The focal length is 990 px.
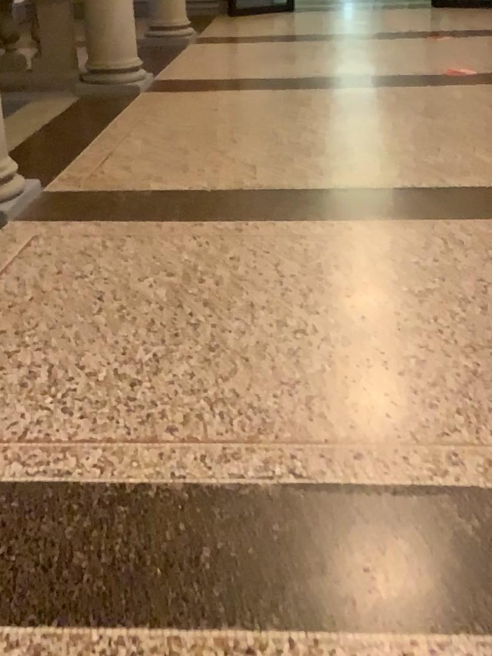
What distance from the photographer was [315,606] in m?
2.16

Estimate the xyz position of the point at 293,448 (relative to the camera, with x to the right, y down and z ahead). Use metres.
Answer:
(0.13, 0.33, 2.74)

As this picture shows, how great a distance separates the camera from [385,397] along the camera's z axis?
2982 mm

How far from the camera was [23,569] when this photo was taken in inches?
91.1

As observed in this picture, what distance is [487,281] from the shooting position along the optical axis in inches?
149

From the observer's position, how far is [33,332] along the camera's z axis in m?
3.49

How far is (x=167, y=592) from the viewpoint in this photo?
7.28 feet

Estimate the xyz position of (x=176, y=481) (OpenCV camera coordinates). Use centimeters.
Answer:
(-18, 39, 263)

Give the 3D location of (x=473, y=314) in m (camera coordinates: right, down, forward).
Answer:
(0.81, -0.05, 3.52)

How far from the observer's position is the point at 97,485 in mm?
2625

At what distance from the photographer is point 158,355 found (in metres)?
3.29

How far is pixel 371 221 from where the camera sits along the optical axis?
4.47m
